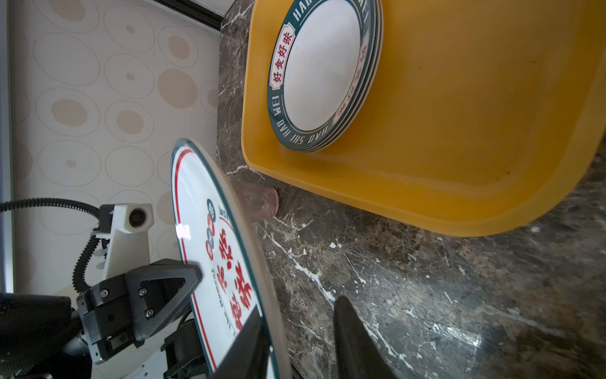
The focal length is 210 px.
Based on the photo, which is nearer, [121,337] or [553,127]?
[553,127]

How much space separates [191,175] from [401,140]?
198mm

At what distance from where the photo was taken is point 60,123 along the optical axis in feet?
1.62

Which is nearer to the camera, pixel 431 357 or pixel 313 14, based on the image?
pixel 431 357

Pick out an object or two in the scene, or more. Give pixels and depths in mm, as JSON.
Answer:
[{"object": "pinkish cup", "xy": [262, 201], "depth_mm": 369}]

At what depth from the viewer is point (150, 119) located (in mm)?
602

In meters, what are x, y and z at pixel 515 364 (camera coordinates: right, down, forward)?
(0.157, 0.122, 0.156)

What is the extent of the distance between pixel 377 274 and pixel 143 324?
249 mm

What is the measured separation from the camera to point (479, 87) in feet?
0.56

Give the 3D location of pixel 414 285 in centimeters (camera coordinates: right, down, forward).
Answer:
(11.0, 9.0, 21.1)

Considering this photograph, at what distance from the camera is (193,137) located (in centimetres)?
68.0

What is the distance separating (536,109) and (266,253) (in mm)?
405

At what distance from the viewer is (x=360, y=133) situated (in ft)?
0.83

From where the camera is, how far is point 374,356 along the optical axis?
0.206 feet

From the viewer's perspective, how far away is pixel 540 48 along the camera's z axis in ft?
0.47

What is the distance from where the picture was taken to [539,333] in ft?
0.48

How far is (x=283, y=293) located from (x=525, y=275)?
0.32 metres

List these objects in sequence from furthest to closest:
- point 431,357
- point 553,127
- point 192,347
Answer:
point 192,347 → point 431,357 → point 553,127
